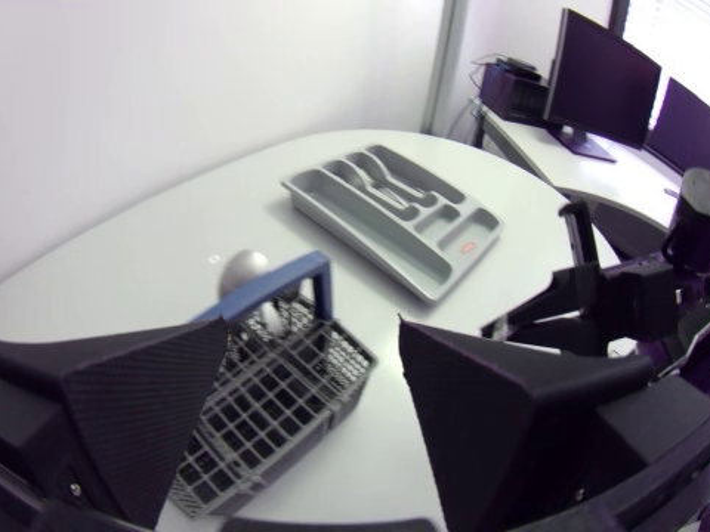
the point at (479, 268) further from lens than the basket @ (275, 407)

Yes.

Of the point at (355, 334) and the point at (545, 34), which lies nearer to the camera?

The point at (355, 334).

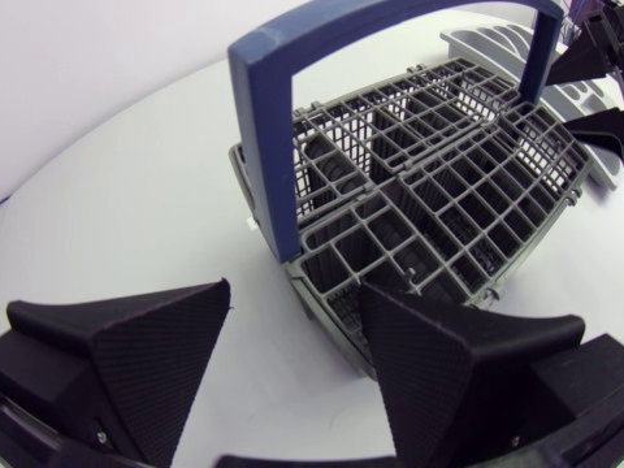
the point at (185, 109) further from lens than the point at (213, 155)

Yes.

Of the point at (124, 89) and the point at (369, 425), which lies nearer to the camera?

The point at (369, 425).

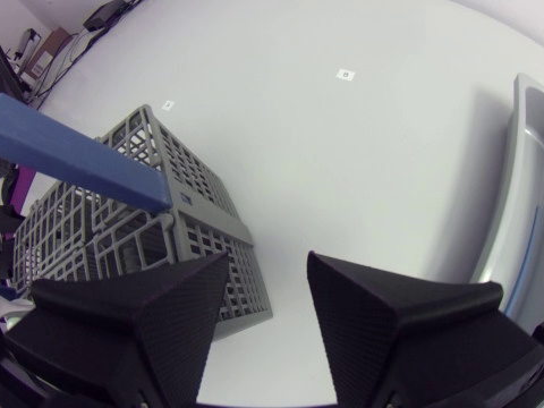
the point at (415, 161) further from lens than the basket @ (134, 215)

Yes.

Of the point at (333, 75) and the point at (177, 195), which lies nearer to the camera?

The point at (177, 195).

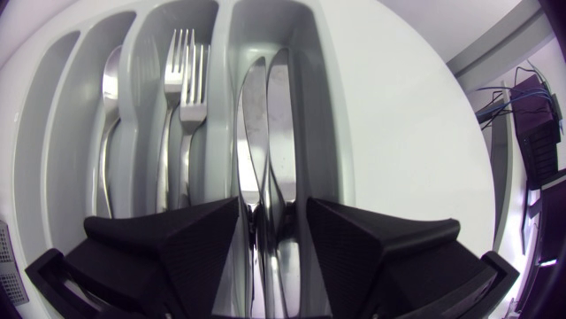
Of the point at (198, 291) and the point at (332, 176), which lies nearer to the camera?

The point at (198, 291).

